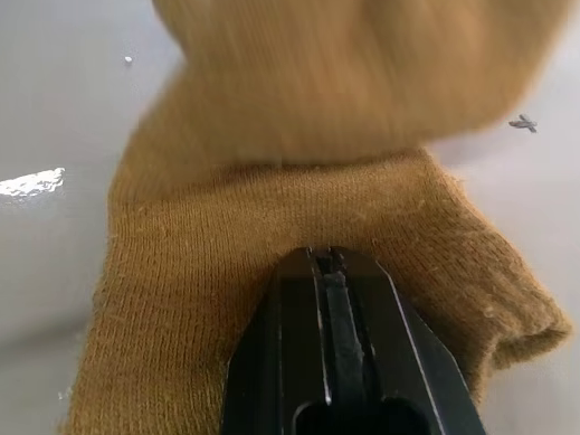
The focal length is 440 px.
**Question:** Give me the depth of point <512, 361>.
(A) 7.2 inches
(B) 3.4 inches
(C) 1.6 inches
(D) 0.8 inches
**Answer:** (B) 3.4 inches

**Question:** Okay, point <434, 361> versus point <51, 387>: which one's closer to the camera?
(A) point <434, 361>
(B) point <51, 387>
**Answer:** (A) point <434, 361>

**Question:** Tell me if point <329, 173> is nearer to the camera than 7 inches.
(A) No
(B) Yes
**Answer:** (B) Yes

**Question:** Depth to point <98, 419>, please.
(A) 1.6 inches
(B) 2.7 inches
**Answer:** (B) 2.7 inches

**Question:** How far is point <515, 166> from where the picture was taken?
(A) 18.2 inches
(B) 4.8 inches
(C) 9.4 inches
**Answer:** (B) 4.8 inches

